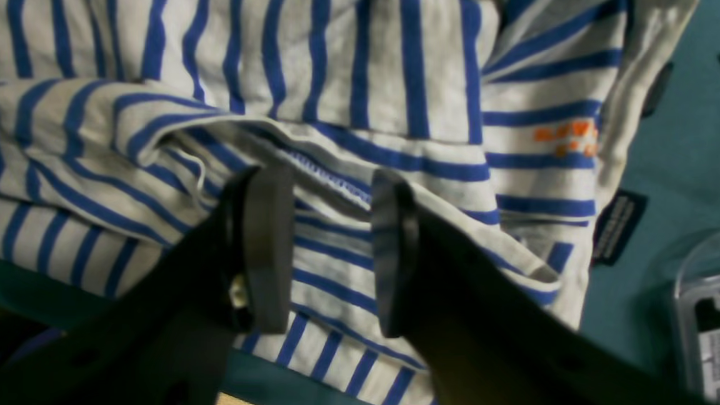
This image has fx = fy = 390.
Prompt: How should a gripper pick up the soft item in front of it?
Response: Gently pinch a raised fold.

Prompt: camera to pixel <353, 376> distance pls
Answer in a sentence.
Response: The camera is separated from pixel <353, 376> by 7.0 in.

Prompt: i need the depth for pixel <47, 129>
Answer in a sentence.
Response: The depth of pixel <47, 129> is 5.4 in.

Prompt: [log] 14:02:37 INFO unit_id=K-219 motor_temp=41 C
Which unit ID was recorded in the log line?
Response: The recorded unit ID is K-219.

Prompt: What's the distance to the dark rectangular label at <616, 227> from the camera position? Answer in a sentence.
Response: The distance between the lens and the dark rectangular label at <616, 227> is 6.8 in.

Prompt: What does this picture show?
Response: A crumpled white and blue striped cloth lies on a dark greenish surface, with two dark gripper fingers reaching over it.

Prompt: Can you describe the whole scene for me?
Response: A rumpled piece of fabric with blue and whitish stripes fills most of the view, with a small orange mark on it near the upper right. Two blurry dark gripper fingers come up from the bottom edge. Part of a clear, rounded object sits at the right edge on a dark green-teal surface.

